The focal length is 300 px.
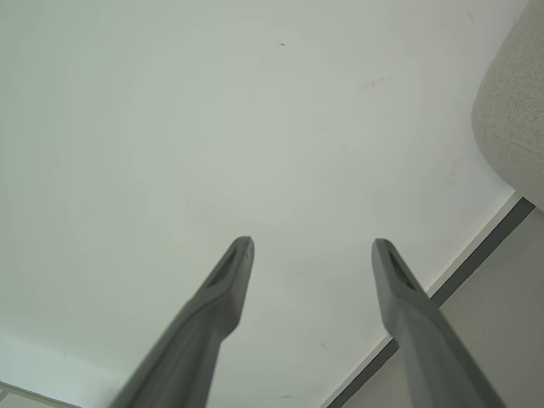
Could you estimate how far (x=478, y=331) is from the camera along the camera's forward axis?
22.46 inches

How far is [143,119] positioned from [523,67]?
0.589m

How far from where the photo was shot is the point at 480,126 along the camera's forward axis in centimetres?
35.8

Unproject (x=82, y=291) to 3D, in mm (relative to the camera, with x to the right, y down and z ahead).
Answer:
(-490, 229, 825)

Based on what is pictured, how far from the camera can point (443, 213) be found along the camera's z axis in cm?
60.1

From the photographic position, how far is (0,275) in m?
0.830

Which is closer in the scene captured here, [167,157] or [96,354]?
[167,157]

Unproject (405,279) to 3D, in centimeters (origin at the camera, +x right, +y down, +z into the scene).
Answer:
(3.9, 2.2, 8.3)

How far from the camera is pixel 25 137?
25.55 inches

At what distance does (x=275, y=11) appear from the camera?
49.6cm

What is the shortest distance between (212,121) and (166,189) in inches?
7.12

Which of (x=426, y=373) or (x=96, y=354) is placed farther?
(x=96, y=354)

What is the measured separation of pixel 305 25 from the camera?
49.7cm

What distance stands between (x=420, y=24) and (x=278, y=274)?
1.872 ft

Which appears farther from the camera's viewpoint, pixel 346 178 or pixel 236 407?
pixel 236 407

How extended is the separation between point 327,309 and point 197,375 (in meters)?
0.745

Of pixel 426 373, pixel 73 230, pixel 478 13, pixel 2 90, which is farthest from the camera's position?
pixel 73 230

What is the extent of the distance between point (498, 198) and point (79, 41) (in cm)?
83.1

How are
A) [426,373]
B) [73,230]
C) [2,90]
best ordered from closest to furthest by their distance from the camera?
[426,373] → [2,90] → [73,230]

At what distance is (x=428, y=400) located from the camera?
57mm

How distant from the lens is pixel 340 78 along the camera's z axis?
0.522 m

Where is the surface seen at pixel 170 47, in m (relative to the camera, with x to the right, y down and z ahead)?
(-0.168, -0.259, 0.543)

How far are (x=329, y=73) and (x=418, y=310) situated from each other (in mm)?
519
